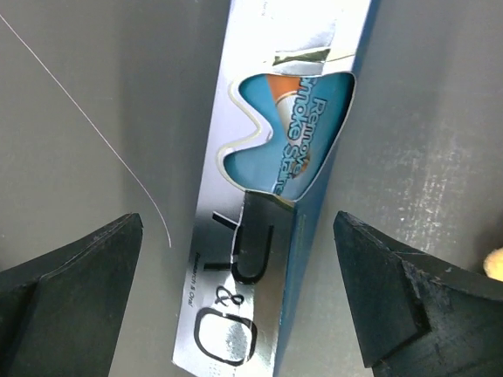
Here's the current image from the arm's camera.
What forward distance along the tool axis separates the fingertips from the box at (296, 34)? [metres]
Approx. 0.023 metres
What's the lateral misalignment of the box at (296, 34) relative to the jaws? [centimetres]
Right: 1.9 centimetres
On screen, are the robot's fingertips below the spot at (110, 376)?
No
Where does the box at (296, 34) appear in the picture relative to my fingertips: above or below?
Above
